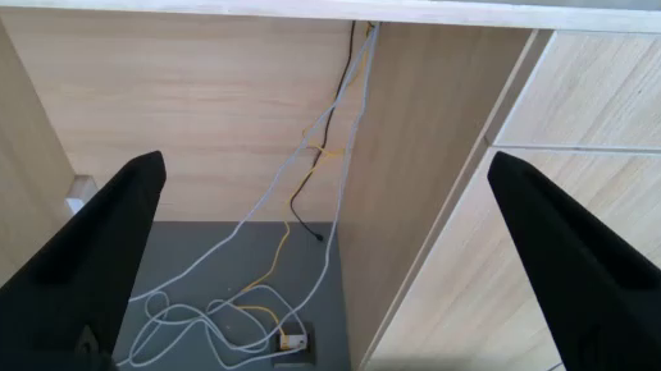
When pixel (258, 71) and pixel (614, 251) are compared by camera distance, the farther is pixel (258, 71).
distance from pixel (528, 150) to pixel (250, 138) is roughly 72.9 cm
The camera is separated from pixel (171, 301) by 111.0 cm.
From the lens, pixel (159, 305) is about 110.0 cm away.
The estimated distance from pixel (159, 305) to pixel (171, 301) is 3.0 cm.
